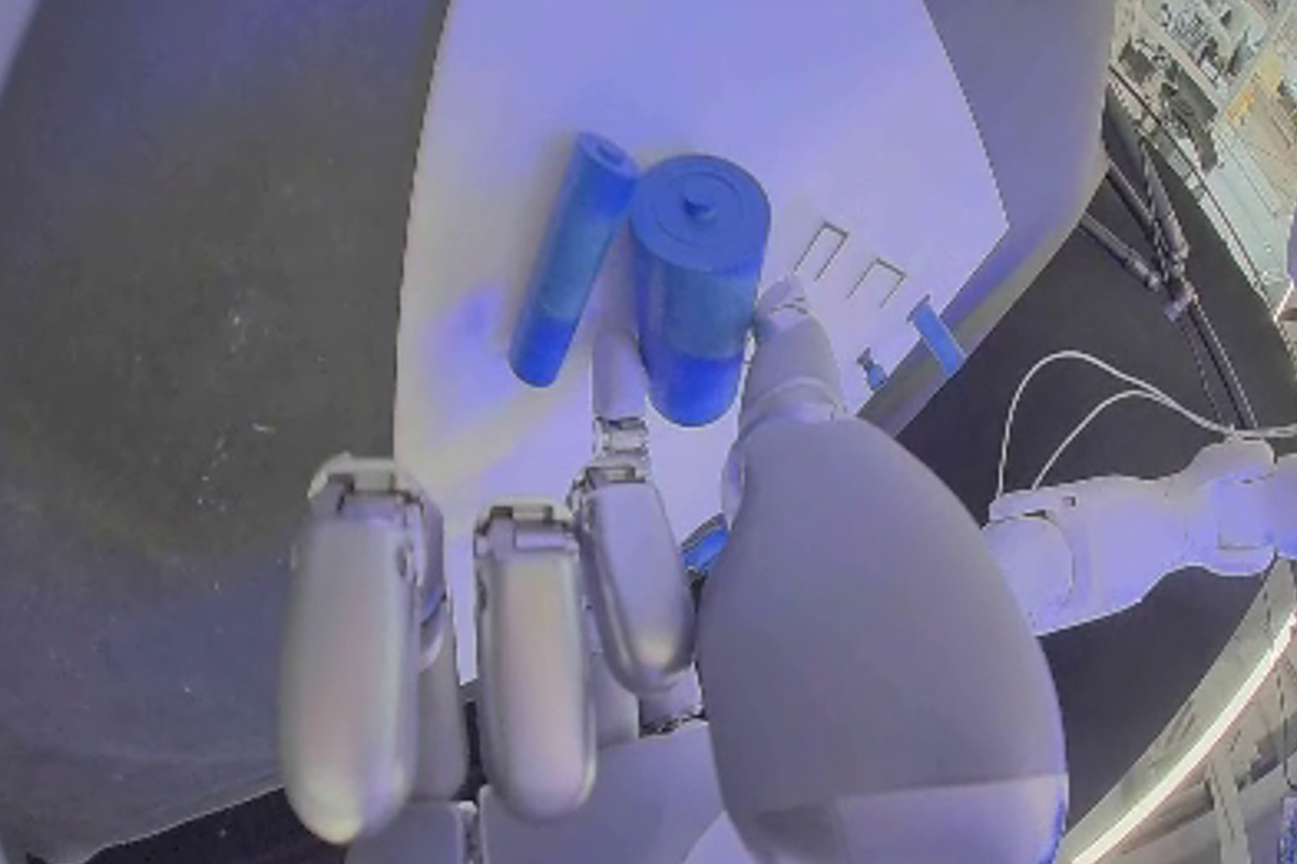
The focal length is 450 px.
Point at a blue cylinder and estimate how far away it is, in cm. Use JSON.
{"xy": [593, 193], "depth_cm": 8.0}
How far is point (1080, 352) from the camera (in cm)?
58.7
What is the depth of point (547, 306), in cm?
9.5
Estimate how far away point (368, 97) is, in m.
0.053
